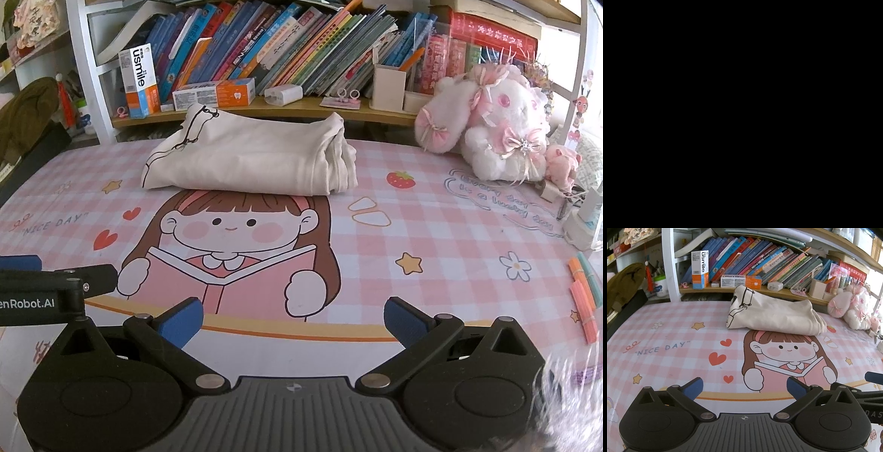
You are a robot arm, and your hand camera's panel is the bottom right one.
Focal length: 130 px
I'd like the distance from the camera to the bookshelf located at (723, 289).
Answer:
436 millimeters.
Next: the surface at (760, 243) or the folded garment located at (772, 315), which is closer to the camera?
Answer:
The folded garment located at (772, 315).
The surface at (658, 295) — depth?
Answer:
477 millimeters.
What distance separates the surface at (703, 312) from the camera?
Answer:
372 millimeters.
